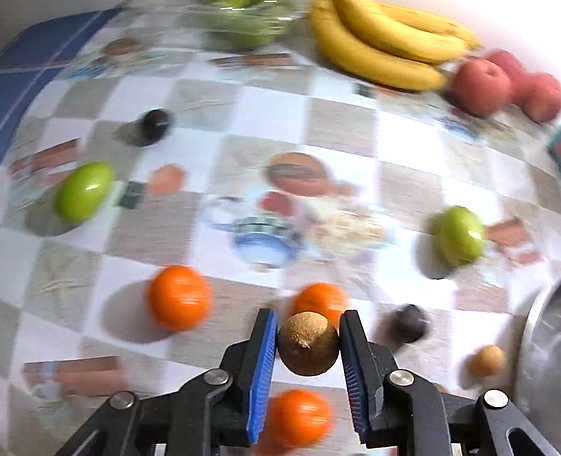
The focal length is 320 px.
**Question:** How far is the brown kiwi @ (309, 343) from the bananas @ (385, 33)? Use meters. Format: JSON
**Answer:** {"value_m": 0.308}

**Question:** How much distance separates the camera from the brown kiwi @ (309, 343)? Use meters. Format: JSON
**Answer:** {"value_m": 0.109}

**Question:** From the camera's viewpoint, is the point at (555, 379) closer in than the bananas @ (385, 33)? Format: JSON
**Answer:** {"value": true}

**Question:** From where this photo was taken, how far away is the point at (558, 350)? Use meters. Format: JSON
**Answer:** {"value_m": 0.196}

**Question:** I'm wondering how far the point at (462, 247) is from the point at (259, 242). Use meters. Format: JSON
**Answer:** {"value_m": 0.148}

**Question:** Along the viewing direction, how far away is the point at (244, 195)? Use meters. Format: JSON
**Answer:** {"value_m": 0.238}

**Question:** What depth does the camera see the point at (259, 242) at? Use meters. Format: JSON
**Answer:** {"value_m": 0.223}

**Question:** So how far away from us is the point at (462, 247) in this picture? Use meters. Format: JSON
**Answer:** {"value_m": 0.201}

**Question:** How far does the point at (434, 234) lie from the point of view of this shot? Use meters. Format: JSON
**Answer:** {"value_m": 0.237}

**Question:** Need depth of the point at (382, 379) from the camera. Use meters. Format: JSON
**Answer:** {"value_m": 0.075}

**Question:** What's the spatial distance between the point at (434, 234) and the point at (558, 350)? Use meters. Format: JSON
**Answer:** {"value_m": 0.184}

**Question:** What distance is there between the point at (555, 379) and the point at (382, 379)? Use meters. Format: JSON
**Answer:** {"value_m": 0.274}

